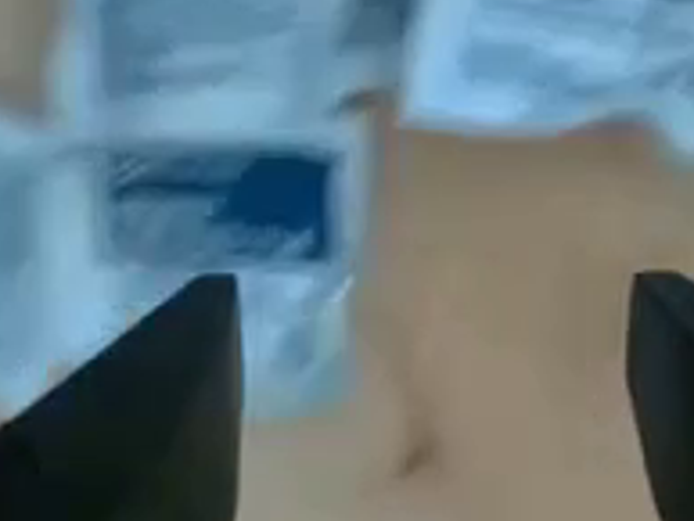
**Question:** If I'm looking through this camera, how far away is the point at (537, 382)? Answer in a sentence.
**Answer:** From the look of it, the point at (537, 382) is 185 millimetres from the camera.

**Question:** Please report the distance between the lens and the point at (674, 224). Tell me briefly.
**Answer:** The point at (674, 224) is at a depth of 174 millimetres.

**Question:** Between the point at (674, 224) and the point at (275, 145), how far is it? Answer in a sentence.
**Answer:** Taking depth into account, the point at (275, 145) and the point at (674, 224) are 61 millimetres apart.

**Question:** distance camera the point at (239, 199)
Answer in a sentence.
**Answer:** The point at (239, 199) has a depth from the camera of 183 millimetres.

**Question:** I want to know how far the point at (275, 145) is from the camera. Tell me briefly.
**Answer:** The point at (275, 145) sits 179 millimetres from the camera.

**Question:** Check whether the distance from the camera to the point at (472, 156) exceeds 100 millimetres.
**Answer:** Yes.

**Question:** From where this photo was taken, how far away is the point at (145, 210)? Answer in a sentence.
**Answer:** From where the picture was taken, the point at (145, 210) is about 186 millimetres away.

